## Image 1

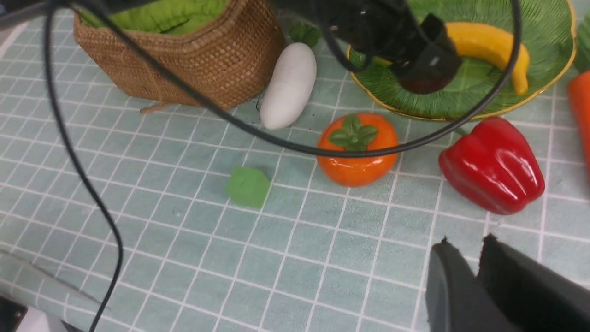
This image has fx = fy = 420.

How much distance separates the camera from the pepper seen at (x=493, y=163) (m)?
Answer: About 0.38m
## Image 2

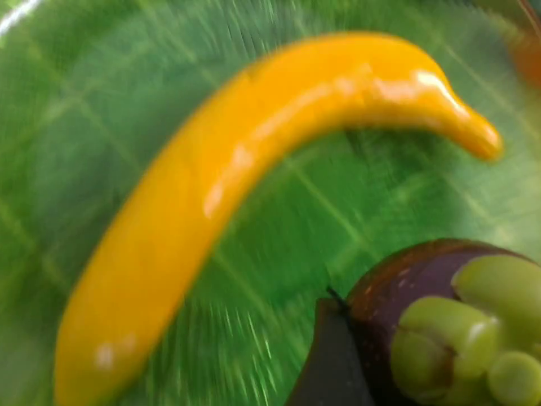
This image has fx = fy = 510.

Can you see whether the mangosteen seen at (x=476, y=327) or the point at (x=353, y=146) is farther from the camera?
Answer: The point at (x=353, y=146)
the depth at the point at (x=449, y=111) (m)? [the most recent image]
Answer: About 0.18m
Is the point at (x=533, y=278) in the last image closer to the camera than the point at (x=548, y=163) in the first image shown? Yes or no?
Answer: Yes
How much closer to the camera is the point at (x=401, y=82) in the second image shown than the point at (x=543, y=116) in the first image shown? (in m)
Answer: 0.28m
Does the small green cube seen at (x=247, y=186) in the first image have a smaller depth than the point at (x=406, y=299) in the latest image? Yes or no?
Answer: No
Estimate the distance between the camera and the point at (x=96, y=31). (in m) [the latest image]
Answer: About 0.21m
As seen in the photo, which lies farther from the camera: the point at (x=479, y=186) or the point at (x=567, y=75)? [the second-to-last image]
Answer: The point at (x=567, y=75)
